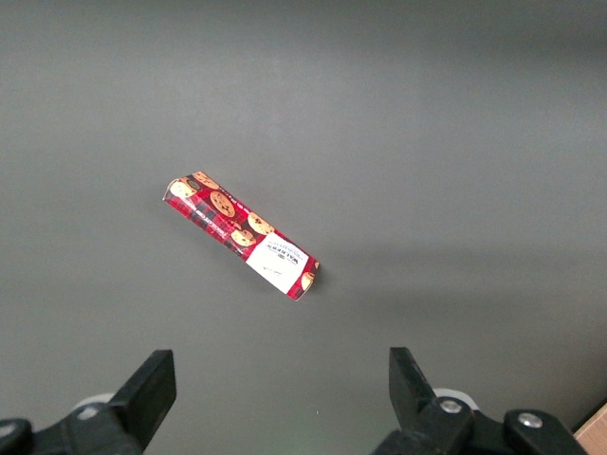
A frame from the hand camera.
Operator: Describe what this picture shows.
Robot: A red plaid packet with cookies printed on it lies on a plain grey surface, with black gripper parts along the bottom edge.
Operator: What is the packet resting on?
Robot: The packet is resting on a plain grey surface.
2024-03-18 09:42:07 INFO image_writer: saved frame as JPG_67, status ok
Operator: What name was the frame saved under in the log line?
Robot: The frame was saved as JPG_67.
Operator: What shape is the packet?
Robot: A long rectangle
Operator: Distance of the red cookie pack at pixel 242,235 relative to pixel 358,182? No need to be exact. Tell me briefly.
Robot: Estimated: 19 centimeters.
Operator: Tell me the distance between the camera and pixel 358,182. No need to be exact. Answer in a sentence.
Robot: I'd say 55 centimeters.
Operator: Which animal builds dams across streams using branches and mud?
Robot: A beaver
